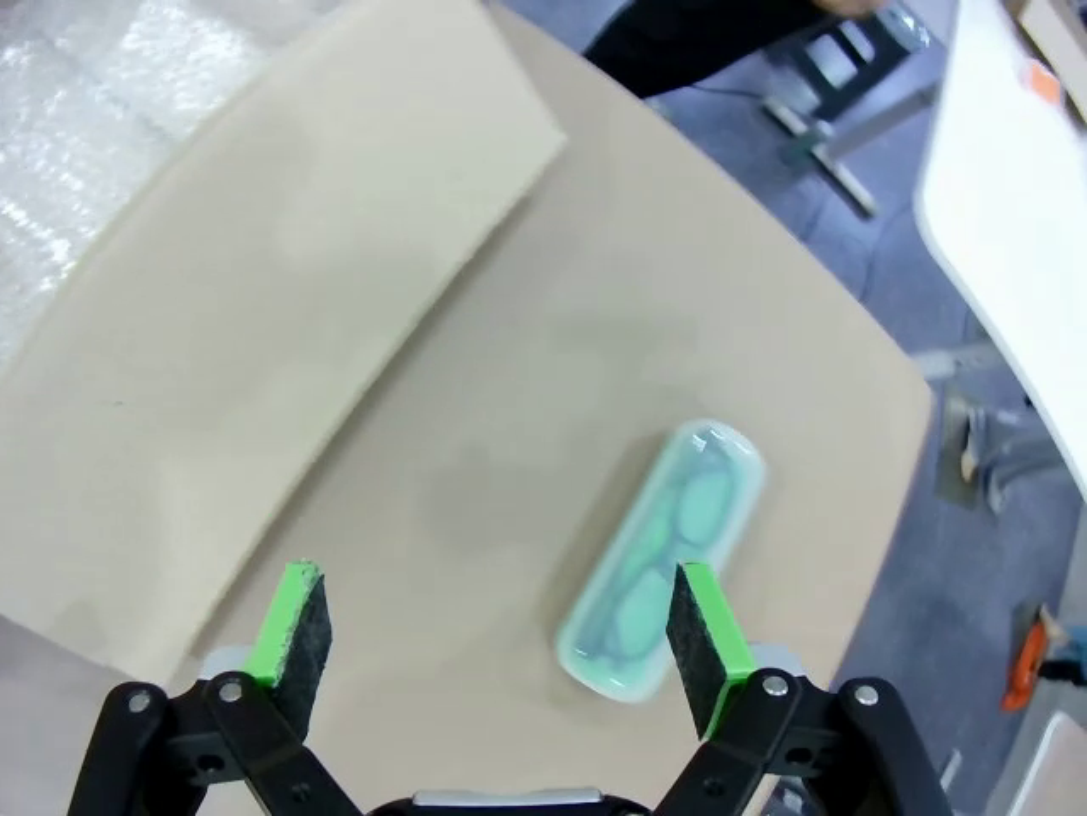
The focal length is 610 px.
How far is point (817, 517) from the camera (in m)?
0.385
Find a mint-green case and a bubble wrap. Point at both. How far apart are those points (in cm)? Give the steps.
Mint-green case: at (692, 509), depth: about 32.1 cm
Bubble wrap: at (107, 80), depth: about 24.5 cm
Difference in the image plane: about 40.5 cm
Depth difference = 32.1 - 24.5 = 7.6 cm
Total distance = sqrt(difference in the image plane^2 + depth difference^2) = sqrt(40.5^2 + 7.6^2) = 41.2 cm
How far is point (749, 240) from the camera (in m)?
0.388
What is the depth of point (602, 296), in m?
0.344
